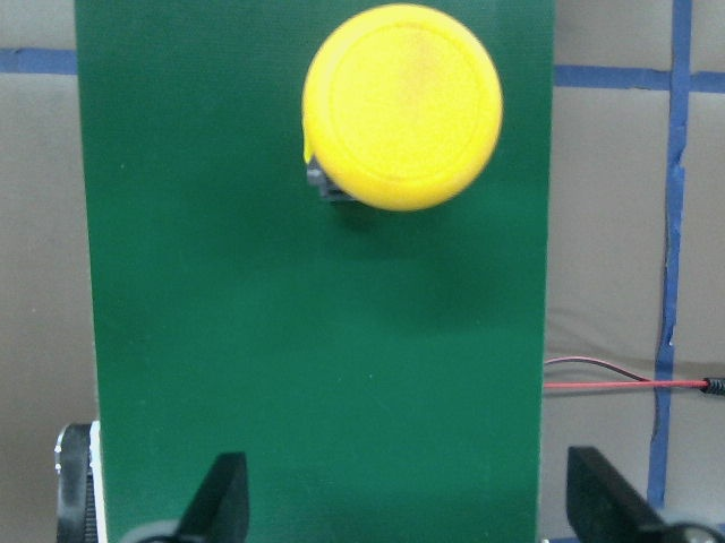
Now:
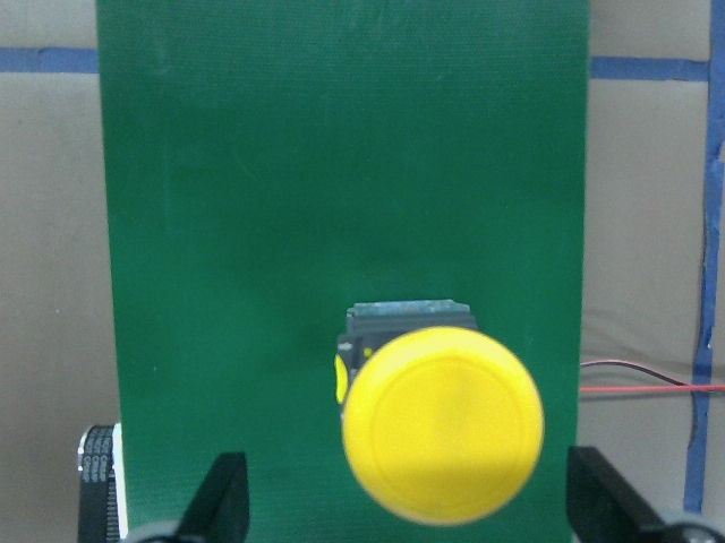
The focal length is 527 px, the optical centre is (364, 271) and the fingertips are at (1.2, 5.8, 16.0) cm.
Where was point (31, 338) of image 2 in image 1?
[6, 338]
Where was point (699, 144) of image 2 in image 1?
[661, 149]
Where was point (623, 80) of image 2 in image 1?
[589, 88]
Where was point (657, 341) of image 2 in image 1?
[621, 338]
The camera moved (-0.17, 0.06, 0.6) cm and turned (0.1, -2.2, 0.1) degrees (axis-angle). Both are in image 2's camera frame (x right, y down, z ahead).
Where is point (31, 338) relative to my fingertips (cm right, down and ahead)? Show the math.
Same point in image 1: (6, 338)
Lens distortion: small
With the camera's turn undone = (6, 338) rotated by (-0.1, 2.2, -0.1) degrees = (35, 338)
Shift in x = 35 − 31 = 4 px, too small to triangulate
Estimated depth ≈ 23.2 cm
Right of the camera = (x − centre x) × depth ÷ focal length = (31 − 364) × 23.2 ÷ 527 = -14.7 cm
Down from the camera = (y − centre y) × depth ÷ focal length = (338 − 271) × 23.2 ÷ 527 = 2.9 cm
Offset = (right, down, depth) − fingertips = (-14.7, 2.9, 23.2) − (1.2, 5.8, 16.0) = (-15.9, -2.9, 7.2) cm
Between the fingers? no
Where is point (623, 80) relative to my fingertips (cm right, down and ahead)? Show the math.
Same point in image 1: (589, 88)
Lens distortion: small
With the camera's turn undone = (589, 88) rotated by (-0.1, 2.2, -0.1) degrees = (613, 85)
Shift in x = 613 − 623 = -10 px
Pixels from centre = 613 − 364 = 249 px
Depth = (focal length × move right − pixels from centre × move ahead) ÷ shift = (527 × (-0.17) − 249 × 0.6) ÷ (-10) = (-89.59 − 149.4) ÷ (-10) = -238.99 ÷ (-10) = 23.9 cm
Right of the camera = (x − centre x) × depth ÷ focal length = (623 − 364) × 23.9 ÷ 527 = 11.7 cm
Down from the camera = (y − centre y) × depth ÷ focal length = (80 − 271) × 23.9 ÷ 527 = -8.7 cm
Offset = (right, down, depth) − fingertips = (11.7, -8.7, 23.9) − (1.2, 5.8, 16.0) = (10.5, -14.5, 7.9) cm
Between the fingers? no
